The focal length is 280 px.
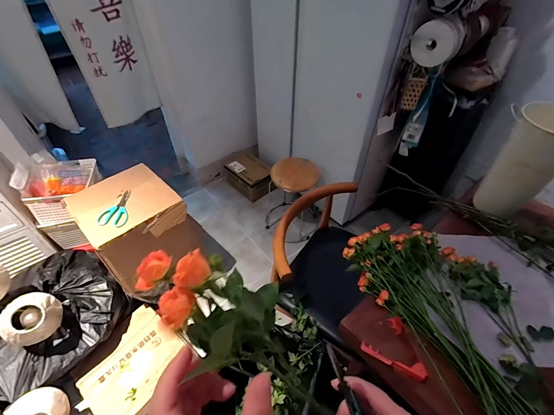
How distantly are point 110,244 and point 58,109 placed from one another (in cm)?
105.3

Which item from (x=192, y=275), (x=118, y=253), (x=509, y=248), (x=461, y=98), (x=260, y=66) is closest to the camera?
(x=192, y=275)

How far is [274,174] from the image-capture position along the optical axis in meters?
1.628

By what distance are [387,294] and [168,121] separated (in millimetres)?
1859

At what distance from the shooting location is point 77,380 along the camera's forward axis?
3.767 feet

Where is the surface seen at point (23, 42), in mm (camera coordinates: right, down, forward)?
(-1162, -758, 1297)

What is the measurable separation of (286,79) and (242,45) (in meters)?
0.383

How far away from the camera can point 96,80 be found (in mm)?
1524

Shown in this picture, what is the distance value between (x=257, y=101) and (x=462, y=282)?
5.400ft

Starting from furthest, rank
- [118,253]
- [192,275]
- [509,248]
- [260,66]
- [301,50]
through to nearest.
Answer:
[260,66] > [301,50] > [118,253] > [509,248] > [192,275]

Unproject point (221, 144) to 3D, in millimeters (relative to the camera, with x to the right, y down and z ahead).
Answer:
(-414, -471, 2121)

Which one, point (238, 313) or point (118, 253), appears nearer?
point (238, 313)

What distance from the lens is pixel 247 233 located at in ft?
6.236

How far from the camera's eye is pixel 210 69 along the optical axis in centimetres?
190.6

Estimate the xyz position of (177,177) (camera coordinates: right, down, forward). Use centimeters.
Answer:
(-76.0, -23.0, 216.5)

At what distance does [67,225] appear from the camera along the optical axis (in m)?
1.374

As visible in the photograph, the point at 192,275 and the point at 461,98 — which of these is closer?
the point at 192,275

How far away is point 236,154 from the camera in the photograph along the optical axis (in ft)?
7.247

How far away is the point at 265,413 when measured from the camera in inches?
7.94

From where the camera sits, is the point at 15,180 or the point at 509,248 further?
the point at 15,180

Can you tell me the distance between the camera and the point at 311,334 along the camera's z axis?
987 millimetres

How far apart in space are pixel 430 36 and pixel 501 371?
1161mm

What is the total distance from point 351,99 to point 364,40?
288 millimetres
